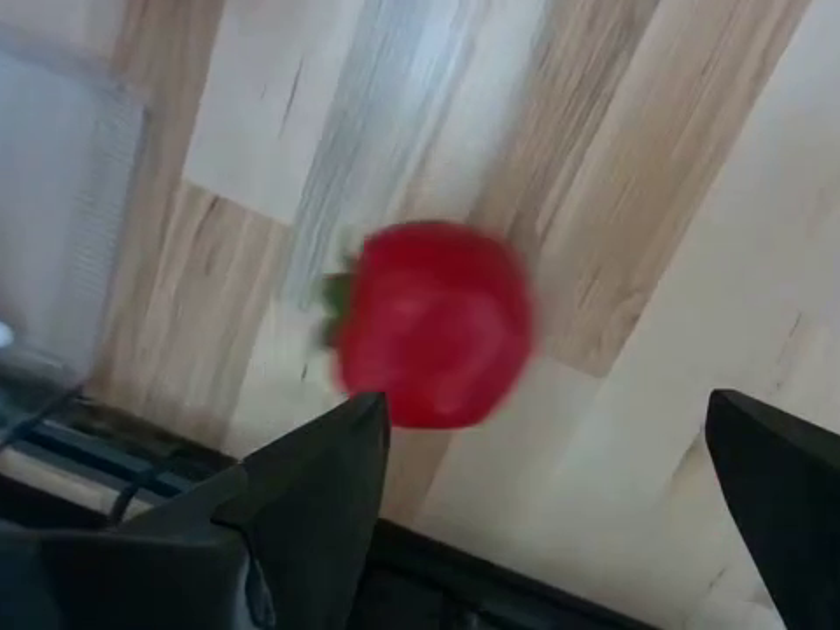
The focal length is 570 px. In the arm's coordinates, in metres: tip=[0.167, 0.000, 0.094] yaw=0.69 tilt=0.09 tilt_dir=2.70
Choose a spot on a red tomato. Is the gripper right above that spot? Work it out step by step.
Red tomato: pixel (433, 335)
Spot straight below the gripper: (535, 297)
Offset right in the picture ≈ -0.030 m
Offset up in the picture ≈ -0.001 m
Picture right, in the arm's axes = (cos(yaw), sin(yaw)) = (cos(0.69), sin(0.69)) = (0.771, 0.637)
Picture up, in the arm's axes = (-sin(yaw), cos(yaw)) = (-0.637, 0.771)
Move = offset right · picture right + offset up · picture up = -0.030 · (0.771, 0.637) + (-0.001) · (-0.637, 0.771) = (-0.022, -0.020) m
Target = tip + move = (0.167, 0.000) + (-0.022, -0.020) = (0.145, -0.020) m
Distance to move = √((-0.022)² + (-0.020)²) = 0.030 m
Lined up (within 0.02 m)? 0.030 ≥ 0.02, so no
